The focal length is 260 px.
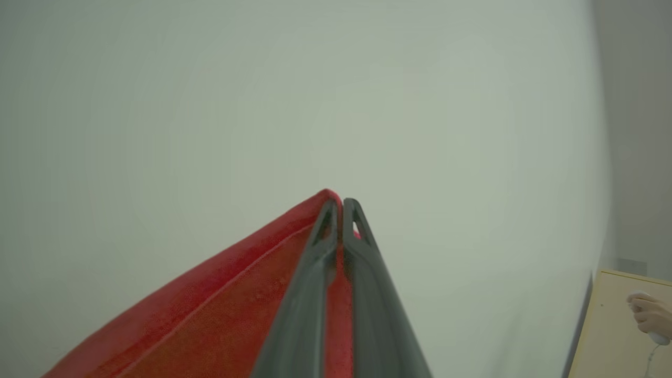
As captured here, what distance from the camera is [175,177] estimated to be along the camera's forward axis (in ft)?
0.832

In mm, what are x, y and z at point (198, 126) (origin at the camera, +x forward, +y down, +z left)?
(260, -75, 144)

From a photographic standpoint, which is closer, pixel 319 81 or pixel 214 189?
pixel 214 189

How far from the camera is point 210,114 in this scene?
0.264m

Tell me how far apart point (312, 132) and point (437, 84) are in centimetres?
23.8

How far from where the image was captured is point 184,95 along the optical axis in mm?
252

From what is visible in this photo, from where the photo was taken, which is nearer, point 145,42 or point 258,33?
point 145,42

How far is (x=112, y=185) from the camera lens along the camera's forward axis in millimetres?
232

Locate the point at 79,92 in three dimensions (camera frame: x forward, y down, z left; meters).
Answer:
(0.215, -0.096, 0.232)

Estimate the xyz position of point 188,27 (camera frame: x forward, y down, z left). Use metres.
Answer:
(0.249, -0.175, 0.150)

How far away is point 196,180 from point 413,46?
0.359 meters

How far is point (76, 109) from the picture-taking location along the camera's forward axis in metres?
0.216

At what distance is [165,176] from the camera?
250 millimetres

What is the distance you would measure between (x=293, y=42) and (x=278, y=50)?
0.022m

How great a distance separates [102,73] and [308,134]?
20.4 cm

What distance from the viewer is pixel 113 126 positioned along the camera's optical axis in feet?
0.748

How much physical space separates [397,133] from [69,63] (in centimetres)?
36.7

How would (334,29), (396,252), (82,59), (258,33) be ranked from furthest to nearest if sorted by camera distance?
(396,252), (334,29), (258,33), (82,59)

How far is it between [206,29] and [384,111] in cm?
23.4

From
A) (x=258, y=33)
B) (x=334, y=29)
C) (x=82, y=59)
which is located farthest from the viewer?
(x=334, y=29)

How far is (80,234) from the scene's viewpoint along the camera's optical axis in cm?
22.3

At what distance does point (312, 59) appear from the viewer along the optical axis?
0.307m
